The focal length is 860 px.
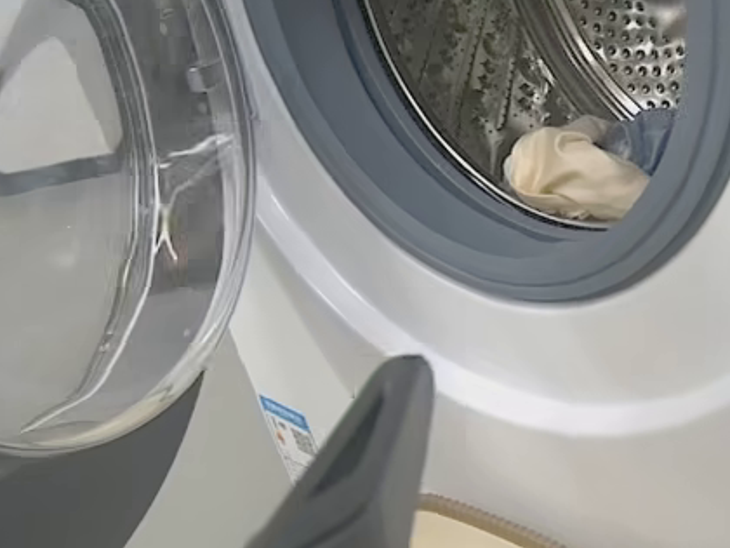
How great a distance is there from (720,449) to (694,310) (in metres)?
0.074

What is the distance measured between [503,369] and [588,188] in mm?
128

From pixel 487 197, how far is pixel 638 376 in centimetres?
18.9

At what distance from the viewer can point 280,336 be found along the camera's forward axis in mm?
702

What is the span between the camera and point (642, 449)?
0.449 metres

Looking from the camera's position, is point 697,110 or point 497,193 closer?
point 697,110

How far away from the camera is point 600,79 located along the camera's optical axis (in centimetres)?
85.4

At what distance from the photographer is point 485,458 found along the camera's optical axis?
1.856 ft

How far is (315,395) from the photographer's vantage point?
2.307 ft

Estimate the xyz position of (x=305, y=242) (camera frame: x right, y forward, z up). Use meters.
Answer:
(-0.043, 0.639, 0.022)

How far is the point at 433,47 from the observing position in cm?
78.5

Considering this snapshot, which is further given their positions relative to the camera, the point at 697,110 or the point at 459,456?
the point at 459,456

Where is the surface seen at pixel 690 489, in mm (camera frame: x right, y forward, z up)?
(172, 436, -117)

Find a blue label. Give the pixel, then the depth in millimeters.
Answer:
[282, 432], 782 millimeters

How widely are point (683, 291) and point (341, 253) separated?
27.7cm

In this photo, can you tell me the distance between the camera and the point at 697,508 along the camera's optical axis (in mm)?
438

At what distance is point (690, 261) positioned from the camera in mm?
395
